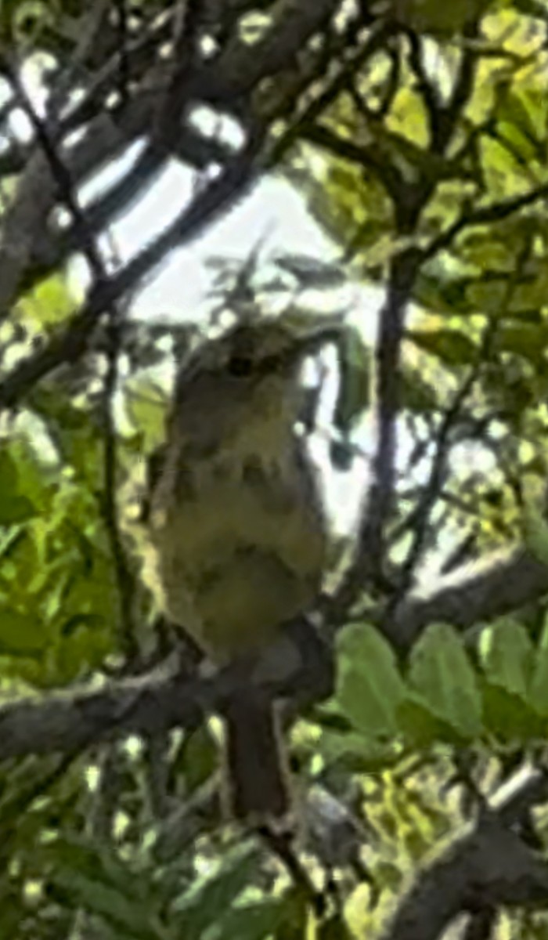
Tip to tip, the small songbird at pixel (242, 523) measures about 4.8in.
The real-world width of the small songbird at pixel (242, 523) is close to 1.7in.
